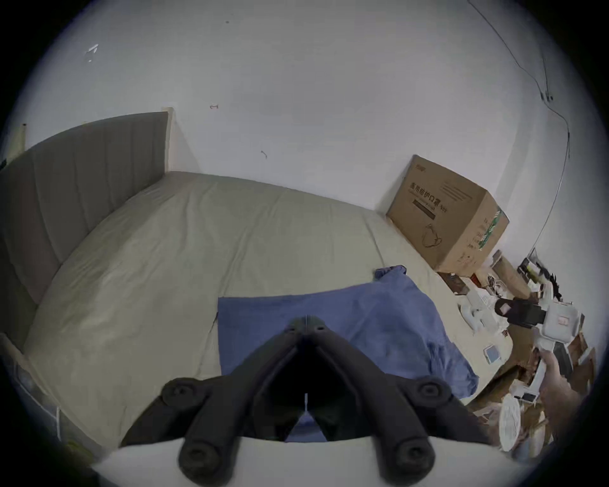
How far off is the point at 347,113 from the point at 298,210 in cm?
60.4

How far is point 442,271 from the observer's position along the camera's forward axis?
2.466ft

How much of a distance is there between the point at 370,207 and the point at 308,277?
34.59 inches

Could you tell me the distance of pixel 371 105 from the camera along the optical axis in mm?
768

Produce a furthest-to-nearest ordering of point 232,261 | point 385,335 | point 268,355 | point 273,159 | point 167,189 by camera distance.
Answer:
point 273,159 → point 167,189 → point 232,261 → point 385,335 → point 268,355

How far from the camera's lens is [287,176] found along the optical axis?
968mm

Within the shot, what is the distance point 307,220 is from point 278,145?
1.476 ft

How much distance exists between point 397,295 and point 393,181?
0.87 m

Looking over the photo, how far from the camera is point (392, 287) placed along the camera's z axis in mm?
526

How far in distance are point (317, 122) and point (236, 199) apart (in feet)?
1.91

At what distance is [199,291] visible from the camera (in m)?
0.35

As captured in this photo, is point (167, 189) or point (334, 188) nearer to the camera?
point (167, 189)

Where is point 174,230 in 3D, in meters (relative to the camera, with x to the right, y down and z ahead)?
(-0.420, -0.043, 0.482)

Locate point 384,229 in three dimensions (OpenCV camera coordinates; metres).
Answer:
(0.479, -0.092, 1.011)

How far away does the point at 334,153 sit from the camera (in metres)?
0.93

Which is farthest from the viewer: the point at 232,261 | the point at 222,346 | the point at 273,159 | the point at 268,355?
the point at 273,159

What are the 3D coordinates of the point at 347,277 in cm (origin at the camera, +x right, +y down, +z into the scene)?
(13.0, 10.1, 53.9)

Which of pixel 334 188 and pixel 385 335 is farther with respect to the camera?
pixel 334 188

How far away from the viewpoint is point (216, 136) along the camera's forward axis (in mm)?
762

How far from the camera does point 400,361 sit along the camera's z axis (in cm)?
32.6

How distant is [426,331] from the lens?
0.41 metres

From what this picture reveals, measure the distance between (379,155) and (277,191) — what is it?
0.66m

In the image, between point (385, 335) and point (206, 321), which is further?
point (385, 335)
